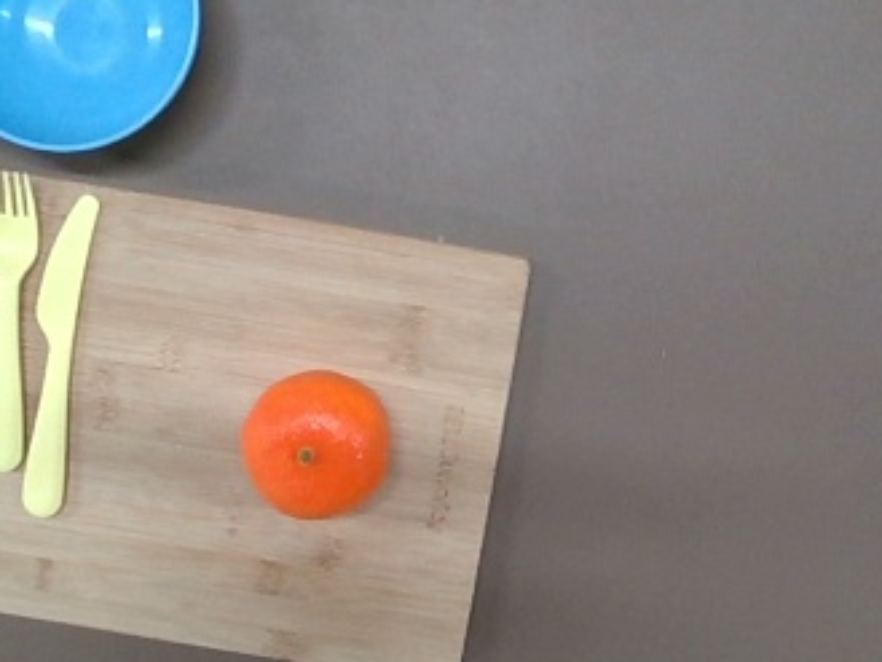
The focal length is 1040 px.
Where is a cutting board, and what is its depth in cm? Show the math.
Pixel: (213, 298)
Edges: (157, 636), (230, 208)
Size in the image = sqrt((230 - 157)^2 + (636 - 208)^2) = 434 px
Actual size ≈ 23.7 cm
Depth = focal length * actual size / size in the image = 1040 * 23.7 / 434 = 56.8 cm
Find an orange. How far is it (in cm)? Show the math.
Pixel: (315, 438)
Edges: (242, 444), (390, 444)
Size in the image = 390 - 242 = 148 px
Actual size ≈ 7.2 cm
Depth = focal length * actual size / size in the image = 1040 * 7.2 / 148 = 50.6 cm
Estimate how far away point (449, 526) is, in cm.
56.3
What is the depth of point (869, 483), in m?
0.572
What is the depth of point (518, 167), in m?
0.558
